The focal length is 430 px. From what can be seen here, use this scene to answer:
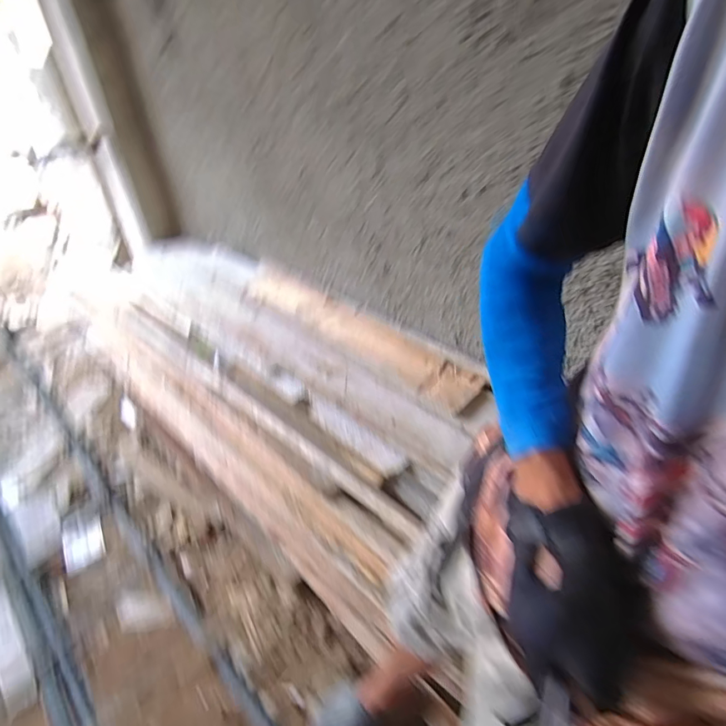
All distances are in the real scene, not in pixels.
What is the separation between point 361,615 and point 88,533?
0.968m

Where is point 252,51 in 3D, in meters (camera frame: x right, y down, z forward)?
(-0.340, -0.961, 1.317)

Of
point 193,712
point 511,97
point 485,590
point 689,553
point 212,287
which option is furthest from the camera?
point 212,287

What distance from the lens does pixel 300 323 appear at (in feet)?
4.901

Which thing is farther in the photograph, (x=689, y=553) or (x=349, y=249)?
(x=349, y=249)

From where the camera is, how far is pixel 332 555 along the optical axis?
3.910ft

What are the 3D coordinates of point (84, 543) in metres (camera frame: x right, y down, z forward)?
(-0.916, 0.593, 1.404)

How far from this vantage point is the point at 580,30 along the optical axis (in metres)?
0.788

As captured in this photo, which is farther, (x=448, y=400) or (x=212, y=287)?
(x=212, y=287)

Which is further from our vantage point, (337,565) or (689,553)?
(337,565)

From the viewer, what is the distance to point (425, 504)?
3.885 ft

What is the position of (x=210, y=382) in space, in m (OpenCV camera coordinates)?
(-0.565, 0.071, 1.582)

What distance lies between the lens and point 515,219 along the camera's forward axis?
1.255 feet

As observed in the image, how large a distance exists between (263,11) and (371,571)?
159.0 centimetres

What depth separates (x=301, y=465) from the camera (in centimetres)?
131.9

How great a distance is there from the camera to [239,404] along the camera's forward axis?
147.2 centimetres

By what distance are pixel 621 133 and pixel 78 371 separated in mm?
2317

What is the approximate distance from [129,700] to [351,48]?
1.749 m

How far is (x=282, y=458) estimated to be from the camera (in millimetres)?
1360

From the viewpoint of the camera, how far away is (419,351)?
135.5cm

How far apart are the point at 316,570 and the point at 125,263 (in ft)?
6.360

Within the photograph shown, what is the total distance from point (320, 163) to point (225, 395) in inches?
33.44

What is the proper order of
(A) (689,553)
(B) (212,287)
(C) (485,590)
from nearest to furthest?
(A) (689,553)
(C) (485,590)
(B) (212,287)
